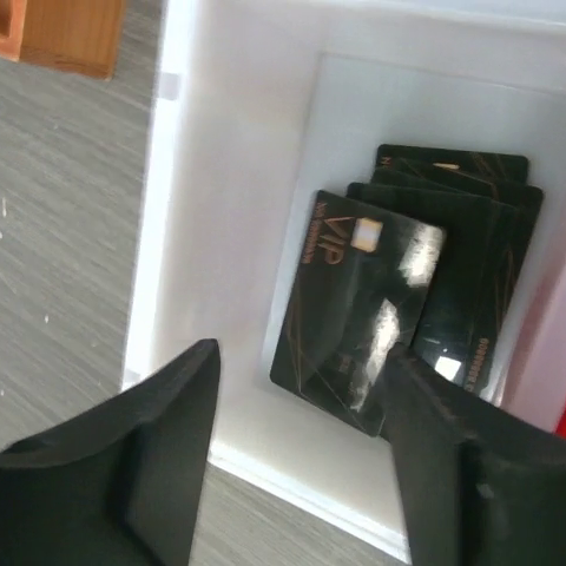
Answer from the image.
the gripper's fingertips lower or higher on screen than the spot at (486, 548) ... higher
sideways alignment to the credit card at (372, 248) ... 2.7 centimeters to the right
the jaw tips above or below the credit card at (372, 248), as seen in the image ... below
